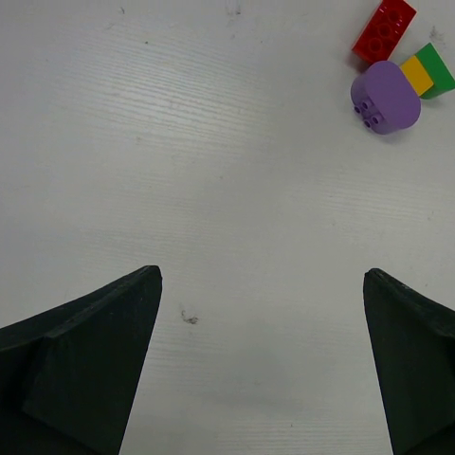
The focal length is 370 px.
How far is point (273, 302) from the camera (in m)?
0.343
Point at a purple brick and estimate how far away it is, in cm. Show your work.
Position in the image: (387, 101)
Endpoints: (365, 72), (404, 127)
Span in the image = sqrt((404 - 365)**2 + (127 - 72)**2) = 67 px
True span ~ 5.8 cm
Distance = focal length * true span / span in the image = 370 * 5.8 / 67 = 32.0 cm
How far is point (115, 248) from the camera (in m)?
0.313
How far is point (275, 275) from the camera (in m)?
0.342
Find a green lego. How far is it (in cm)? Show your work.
Position in the image: (431, 61)
Endpoints: (416, 53), (441, 93)
Span in the image = sqrt((441 - 416)**2 + (93 - 53)**2) = 47 px
True span ~ 4.2 cm
Distance = focal length * true span / span in the image = 370 * 4.2 / 47 = 33.1 cm
